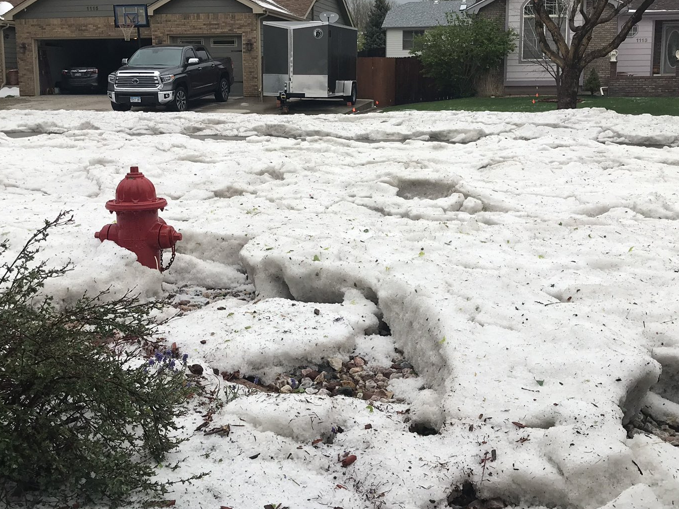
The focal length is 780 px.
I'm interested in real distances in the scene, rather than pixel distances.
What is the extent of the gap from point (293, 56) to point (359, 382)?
66.8ft

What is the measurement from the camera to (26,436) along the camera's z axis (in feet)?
8.90

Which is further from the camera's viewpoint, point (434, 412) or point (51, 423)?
point (434, 412)

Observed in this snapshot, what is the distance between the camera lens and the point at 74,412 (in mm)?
2875

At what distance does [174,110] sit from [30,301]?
1818 cm

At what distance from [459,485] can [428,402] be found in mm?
684

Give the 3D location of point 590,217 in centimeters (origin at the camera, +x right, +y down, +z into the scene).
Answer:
(222, -33, 689)

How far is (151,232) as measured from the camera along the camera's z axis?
5534mm

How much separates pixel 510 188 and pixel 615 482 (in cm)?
522

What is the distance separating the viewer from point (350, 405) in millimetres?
3841

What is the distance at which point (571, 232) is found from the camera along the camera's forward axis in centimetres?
632

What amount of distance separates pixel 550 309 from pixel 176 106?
19.0 m

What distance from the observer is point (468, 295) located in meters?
4.84

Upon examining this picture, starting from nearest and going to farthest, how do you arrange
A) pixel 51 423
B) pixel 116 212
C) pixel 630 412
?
pixel 51 423 → pixel 630 412 → pixel 116 212

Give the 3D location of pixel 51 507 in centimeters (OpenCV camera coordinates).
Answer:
(-101, 89, 280)

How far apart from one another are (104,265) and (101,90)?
2811cm

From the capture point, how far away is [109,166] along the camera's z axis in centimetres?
941

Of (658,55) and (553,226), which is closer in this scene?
(553,226)

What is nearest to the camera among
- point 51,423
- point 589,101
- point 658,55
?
point 51,423

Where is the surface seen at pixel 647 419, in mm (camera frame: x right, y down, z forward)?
(1569, 840, 3999)

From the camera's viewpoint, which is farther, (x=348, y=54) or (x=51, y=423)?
(x=348, y=54)

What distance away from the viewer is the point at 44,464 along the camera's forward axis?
9.07 feet

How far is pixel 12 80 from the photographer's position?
32.5 m
